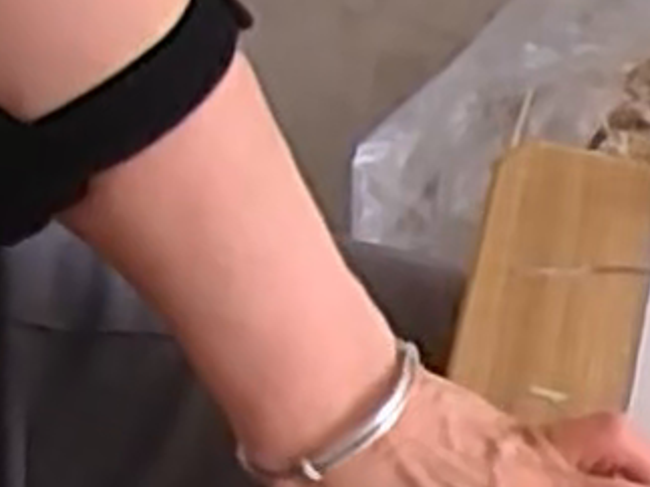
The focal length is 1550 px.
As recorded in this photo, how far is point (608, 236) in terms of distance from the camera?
49.1 centimetres

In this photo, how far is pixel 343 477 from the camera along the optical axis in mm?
426

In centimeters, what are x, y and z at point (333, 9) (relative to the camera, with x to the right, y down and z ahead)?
(0.6, -16.2, 106.6)

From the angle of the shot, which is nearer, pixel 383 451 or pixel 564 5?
pixel 383 451

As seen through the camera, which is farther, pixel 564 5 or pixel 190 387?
pixel 564 5

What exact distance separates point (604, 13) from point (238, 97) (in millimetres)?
547

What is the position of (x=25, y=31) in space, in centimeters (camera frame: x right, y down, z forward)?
(-7.1, -5.1, 37.2)

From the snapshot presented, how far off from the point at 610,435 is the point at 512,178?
97mm

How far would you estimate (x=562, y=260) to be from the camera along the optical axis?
1.617ft

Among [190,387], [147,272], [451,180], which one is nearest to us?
[147,272]

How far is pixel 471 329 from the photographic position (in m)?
0.492

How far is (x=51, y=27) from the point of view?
14.64 inches

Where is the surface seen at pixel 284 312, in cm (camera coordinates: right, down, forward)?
(-1.0, 1.8, 40.9)

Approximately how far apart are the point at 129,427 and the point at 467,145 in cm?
46.1

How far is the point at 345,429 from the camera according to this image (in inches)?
16.61

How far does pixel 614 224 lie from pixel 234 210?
0.479 ft

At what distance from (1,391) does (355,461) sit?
11.1cm

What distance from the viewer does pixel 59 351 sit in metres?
0.485

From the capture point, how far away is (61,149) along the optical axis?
0.448 meters

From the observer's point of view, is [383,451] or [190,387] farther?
[190,387]

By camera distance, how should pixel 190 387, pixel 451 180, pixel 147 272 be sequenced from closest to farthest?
pixel 147 272 < pixel 190 387 < pixel 451 180

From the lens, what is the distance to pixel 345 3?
106.8cm

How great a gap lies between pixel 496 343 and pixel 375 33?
598mm
